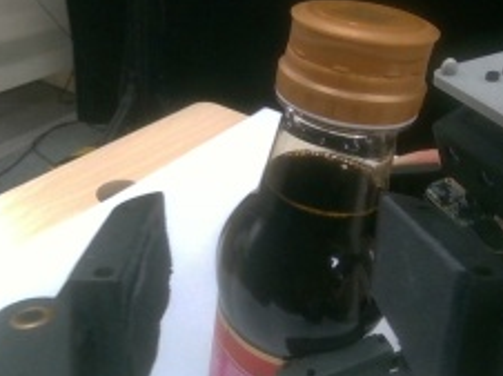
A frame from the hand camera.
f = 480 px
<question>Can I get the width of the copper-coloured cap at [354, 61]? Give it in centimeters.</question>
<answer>3.7 cm</answer>
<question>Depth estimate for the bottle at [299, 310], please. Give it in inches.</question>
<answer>6.1 in</answer>
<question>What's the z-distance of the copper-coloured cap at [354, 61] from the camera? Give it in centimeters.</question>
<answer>12.1 cm</answer>
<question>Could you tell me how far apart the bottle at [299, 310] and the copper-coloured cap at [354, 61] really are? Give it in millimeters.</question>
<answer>78 mm</answer>
